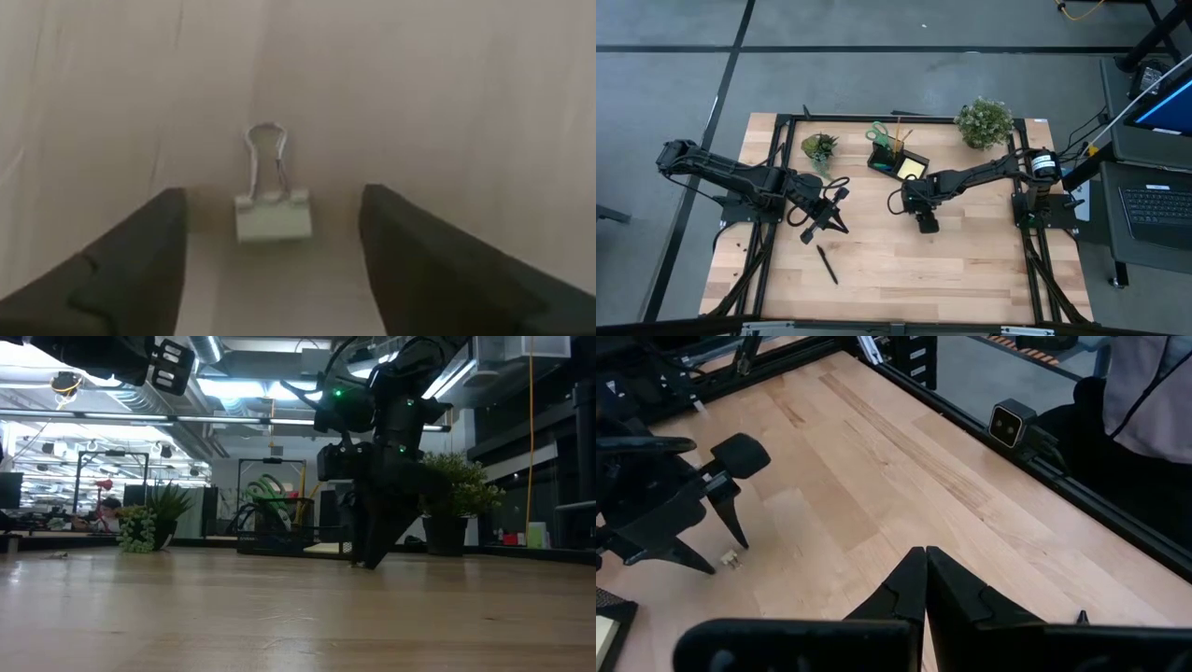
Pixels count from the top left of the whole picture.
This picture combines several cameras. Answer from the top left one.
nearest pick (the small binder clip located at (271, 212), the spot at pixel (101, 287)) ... The spot at pixel (101, 287)
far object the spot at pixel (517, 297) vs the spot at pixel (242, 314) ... The spot at pixel (242, 314)
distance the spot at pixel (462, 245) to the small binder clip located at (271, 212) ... 0.036 meters
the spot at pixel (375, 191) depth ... 0.106 meters
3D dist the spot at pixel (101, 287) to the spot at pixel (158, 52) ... 0.050 meters
